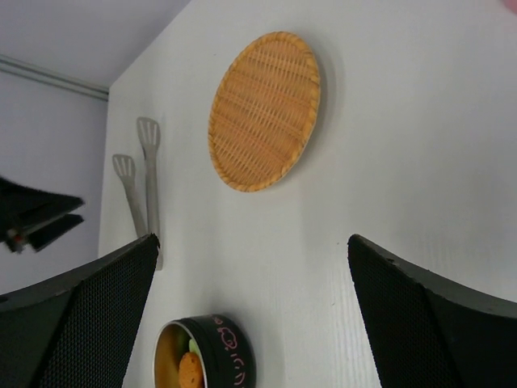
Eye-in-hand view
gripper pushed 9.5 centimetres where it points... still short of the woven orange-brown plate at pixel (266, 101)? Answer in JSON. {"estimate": true}
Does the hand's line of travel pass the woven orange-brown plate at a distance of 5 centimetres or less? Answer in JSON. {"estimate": false}
